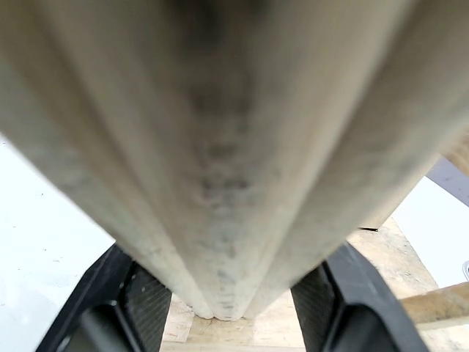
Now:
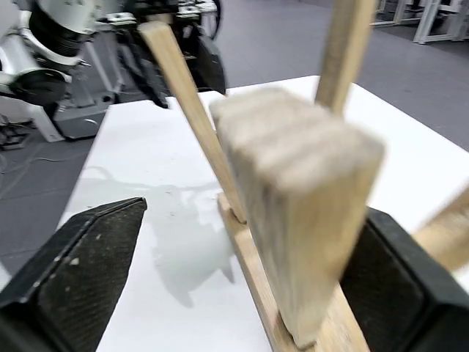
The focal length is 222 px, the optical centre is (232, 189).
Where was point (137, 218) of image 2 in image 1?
on the gripper
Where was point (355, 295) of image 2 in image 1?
on the gripper
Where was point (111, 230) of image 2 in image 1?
on the gripper
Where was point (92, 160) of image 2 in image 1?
out of view
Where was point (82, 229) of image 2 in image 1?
on the gripper
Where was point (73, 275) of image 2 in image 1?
on the gripper
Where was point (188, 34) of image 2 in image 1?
out of view
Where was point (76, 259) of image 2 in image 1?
on the gripper
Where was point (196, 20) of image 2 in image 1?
out of view
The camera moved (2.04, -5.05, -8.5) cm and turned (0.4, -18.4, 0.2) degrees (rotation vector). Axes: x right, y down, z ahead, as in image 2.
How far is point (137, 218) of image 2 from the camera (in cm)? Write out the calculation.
Same point in image 1: it moves with the camera, so can't triangulate
Depth ≈ 9.1 cm
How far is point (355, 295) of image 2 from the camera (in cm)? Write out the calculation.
Same point in image 1: it moves with the camera, so can't triangulate
Depth ≈ 6.9 cm
